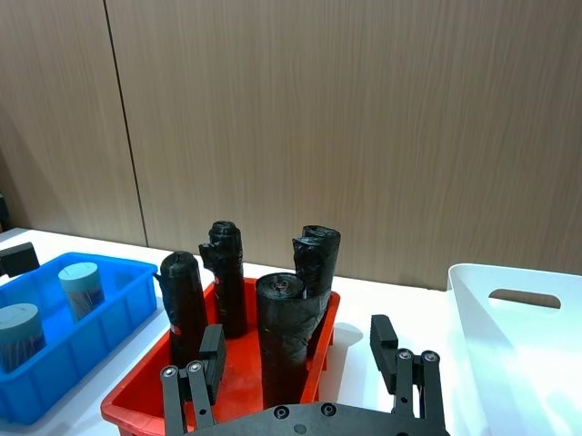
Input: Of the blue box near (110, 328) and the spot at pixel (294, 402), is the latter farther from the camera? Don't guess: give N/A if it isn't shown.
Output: no
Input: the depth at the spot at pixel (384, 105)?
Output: 52.2 centimetres
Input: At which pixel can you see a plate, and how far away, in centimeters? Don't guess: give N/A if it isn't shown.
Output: N/A
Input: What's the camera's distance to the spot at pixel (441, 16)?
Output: 46.1 centimetres
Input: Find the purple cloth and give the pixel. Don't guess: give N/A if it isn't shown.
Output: N/A
